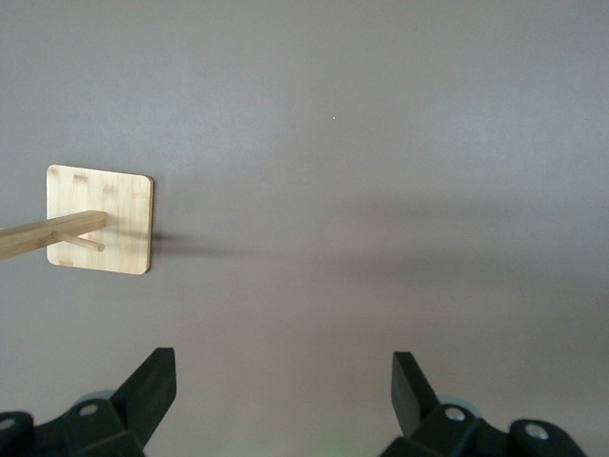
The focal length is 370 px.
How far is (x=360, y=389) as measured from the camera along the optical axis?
2.136 ft

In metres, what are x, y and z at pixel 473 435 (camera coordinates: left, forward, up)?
(-0.044, 0.097, -0.054)

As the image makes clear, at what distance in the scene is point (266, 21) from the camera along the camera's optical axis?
21.31 inches

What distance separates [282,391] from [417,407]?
58.6 centimetres

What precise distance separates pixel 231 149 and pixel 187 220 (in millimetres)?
134

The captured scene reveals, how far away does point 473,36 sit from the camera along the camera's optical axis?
1.799 ft

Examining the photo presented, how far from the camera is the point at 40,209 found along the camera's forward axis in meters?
0.588

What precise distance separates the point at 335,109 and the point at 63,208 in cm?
45.6

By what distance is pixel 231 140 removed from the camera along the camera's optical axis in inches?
22.53

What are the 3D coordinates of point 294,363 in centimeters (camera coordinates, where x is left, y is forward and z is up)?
(2.3, 64.1, -22.7)

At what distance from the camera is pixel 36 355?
2.079ft

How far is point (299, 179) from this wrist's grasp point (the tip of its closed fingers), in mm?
445

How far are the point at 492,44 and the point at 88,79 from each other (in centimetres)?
61.3

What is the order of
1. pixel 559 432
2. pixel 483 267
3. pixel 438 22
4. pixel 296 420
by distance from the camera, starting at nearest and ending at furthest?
1. pixel 559 432
2. pixel 438 22
3. pixel 483 267
4. pixel 296 420

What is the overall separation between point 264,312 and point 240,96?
1.146ft

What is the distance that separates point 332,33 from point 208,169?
0.278m

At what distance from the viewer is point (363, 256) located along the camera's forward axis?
60.8 centimetres

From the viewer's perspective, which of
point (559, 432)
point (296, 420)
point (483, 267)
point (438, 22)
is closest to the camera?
point (559, 432)

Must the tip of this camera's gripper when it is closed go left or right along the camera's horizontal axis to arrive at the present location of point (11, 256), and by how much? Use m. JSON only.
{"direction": "left", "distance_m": 0.304}

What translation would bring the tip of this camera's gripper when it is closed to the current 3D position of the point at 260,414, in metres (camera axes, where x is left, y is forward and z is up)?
(0.074, 0.494, -0.264)

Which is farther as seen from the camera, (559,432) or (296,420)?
(296,420)

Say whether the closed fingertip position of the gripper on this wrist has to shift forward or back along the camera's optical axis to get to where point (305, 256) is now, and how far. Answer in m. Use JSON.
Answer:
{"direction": "forward", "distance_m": 0.442}

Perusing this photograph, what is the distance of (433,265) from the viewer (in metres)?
0.612

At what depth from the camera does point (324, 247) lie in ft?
1.982

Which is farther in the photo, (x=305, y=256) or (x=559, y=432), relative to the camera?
(x=305, y=256)

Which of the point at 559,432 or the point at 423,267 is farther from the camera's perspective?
the point at 423,267

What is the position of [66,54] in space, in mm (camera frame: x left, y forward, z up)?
(361, 546, 266)
